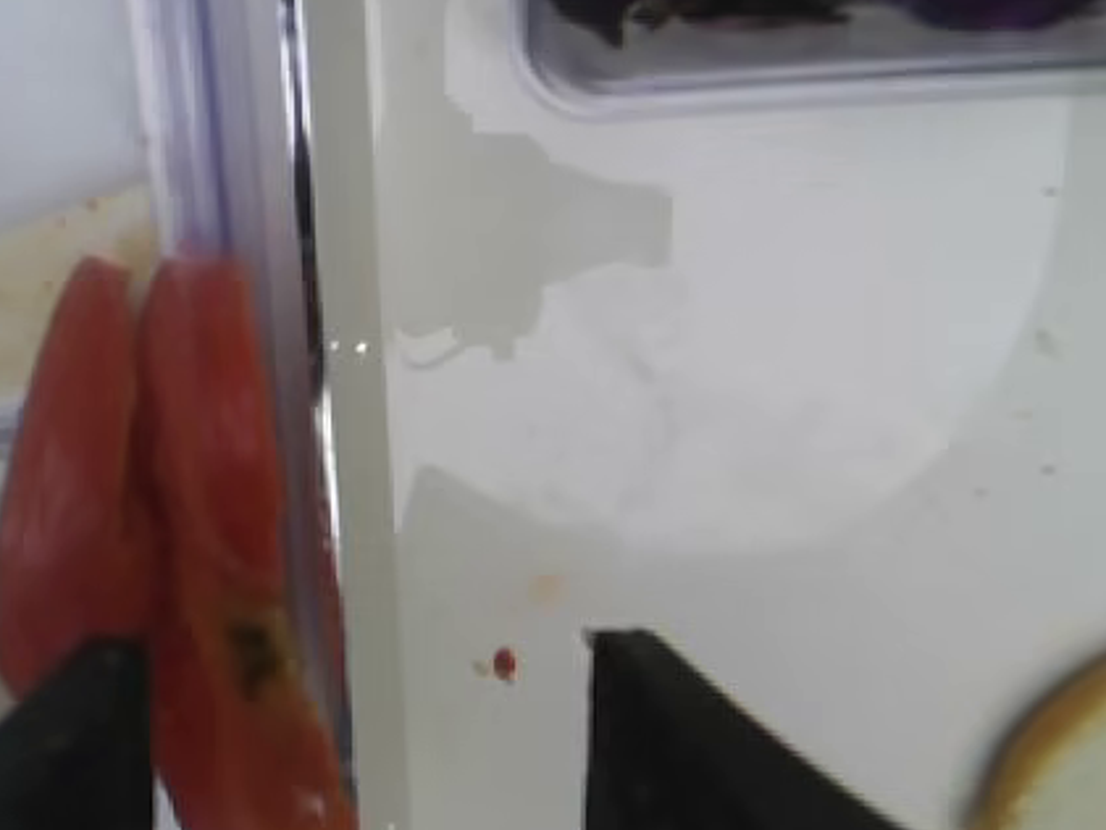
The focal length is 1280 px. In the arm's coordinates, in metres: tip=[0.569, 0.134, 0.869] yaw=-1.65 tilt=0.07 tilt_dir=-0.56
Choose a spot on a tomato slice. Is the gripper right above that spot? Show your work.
Tomato slice: at (77, 545)
Where the gripper would land: (347, 446)
Offset right in the image ≈ -0.032 m
Offset up in the image ≈ 0.004 m
Image right, in the arm's axes = (cos(yaw), sin(yaw)) = (cos(-1.65), sin(-1.65)) = (-0.079, -0.997)
Image up, in the arm's axes = (-sin(yaw), cos(yaw)) = (0.997, -0.079)
Move = offset right × image right + offset up × image up = -0.032 × (-0.079, -0.997) + 0.004 × (0.997, -0.079) = (0.007, 0.032) m
Goal = tip + move = (0.569, 0.134) + (0.007, 0.032) = (0.576, 0.166) m
Distance to move = √(0.007² + 0.032²) = 0.033 m
Lined up (within 0.02 m)? 0.033 ≥ 0.02, so no
